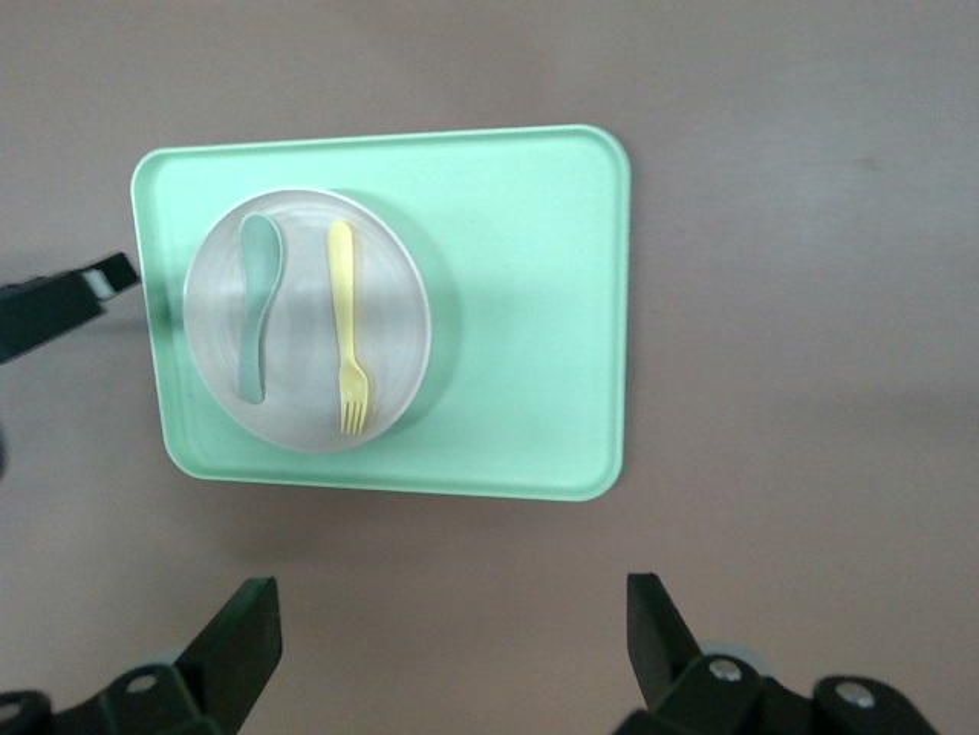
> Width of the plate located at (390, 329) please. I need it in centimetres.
19.8 cm
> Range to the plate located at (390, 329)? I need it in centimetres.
44.9 cm
